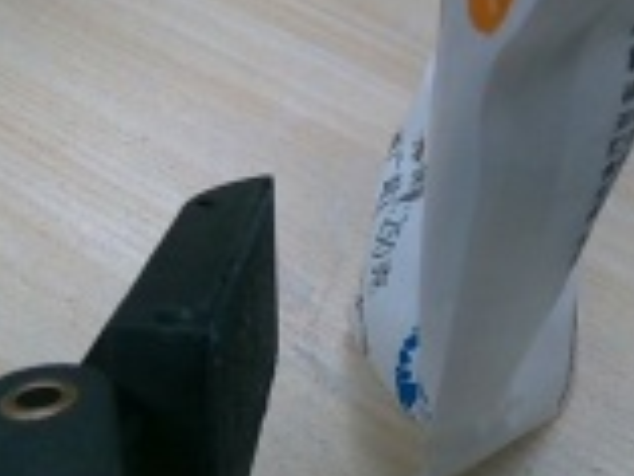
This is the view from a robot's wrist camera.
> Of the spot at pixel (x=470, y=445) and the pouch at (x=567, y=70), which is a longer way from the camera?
the spot at pixel (x=470, y=445)
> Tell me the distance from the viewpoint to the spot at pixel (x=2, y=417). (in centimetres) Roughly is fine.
about 7 cm
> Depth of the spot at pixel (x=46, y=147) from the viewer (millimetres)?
about 195 mm
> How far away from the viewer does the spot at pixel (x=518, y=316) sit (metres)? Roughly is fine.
about 0.09 m
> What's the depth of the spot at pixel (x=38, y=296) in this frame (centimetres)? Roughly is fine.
about 17 cm
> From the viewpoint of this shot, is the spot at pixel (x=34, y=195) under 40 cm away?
yes
